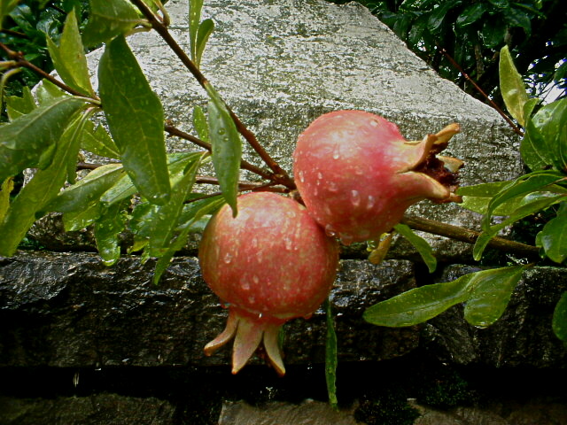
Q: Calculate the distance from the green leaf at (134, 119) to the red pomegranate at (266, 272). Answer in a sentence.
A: The direct distance between the green leaf at (134, 119) and the red pomegranate at (266, 272) works out to 3.4 in.
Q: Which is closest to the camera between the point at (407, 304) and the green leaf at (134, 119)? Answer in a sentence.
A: Depth-wise, of the point at (407, 304) and the green leaf at (134, 119), the nearer is the green leaf at (134, 119).
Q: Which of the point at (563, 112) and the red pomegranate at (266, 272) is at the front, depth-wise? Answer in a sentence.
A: In the depth comparison of the point at (563, 112) and the red pomegranate at (266, 272), the closer one is the red pomegranate at (266, 272).
